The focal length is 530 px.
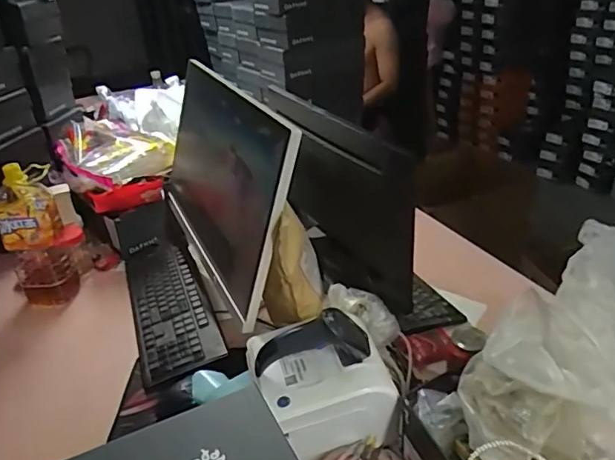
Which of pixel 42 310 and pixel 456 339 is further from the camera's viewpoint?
pixel 42 310

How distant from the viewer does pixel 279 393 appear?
710 mm

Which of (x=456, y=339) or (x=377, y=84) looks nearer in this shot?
(x=456, y=339)

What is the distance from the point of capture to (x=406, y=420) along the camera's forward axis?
70.7 centimetres

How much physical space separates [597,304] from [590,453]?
166 millimetres

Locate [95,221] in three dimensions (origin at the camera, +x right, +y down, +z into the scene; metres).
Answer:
(-0.470, -0.018, 1.169)

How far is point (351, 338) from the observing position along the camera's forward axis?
72.7 centimetres

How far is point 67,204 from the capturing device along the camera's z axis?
116.8cm

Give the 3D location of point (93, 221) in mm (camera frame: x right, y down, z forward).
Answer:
(-475, -20, 1169)

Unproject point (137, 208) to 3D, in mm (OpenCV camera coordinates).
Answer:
(-379, -48, 1176)

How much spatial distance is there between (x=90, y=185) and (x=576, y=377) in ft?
3.552

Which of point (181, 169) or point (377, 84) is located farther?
point (377, 84)

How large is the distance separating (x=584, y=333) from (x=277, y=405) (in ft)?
1.256

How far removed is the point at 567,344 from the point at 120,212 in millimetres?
926

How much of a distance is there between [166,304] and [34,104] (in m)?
0.535

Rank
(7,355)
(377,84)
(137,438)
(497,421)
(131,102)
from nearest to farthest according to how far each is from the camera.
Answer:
(137,438) → (497,421) → (7,355) → (131,102) → (377,84)

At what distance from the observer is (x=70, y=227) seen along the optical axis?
1148 mm

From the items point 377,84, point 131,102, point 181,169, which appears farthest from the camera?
point 377,84

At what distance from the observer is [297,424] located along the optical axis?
0.685 m

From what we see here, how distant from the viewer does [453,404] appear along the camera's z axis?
2.255ft

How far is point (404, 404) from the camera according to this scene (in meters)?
0.695

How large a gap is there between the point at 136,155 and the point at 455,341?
883 millimetres

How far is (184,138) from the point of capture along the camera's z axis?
1326mm
